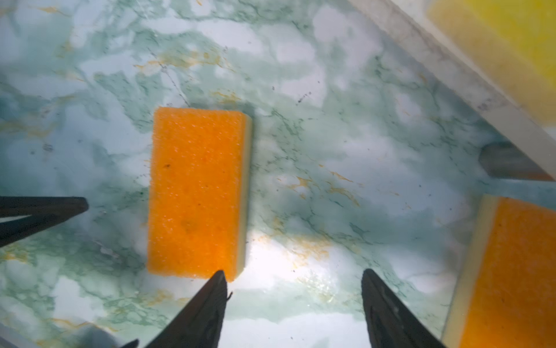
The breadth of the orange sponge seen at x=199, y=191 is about 7 cm.
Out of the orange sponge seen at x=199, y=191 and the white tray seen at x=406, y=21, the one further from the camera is the orange sponge.
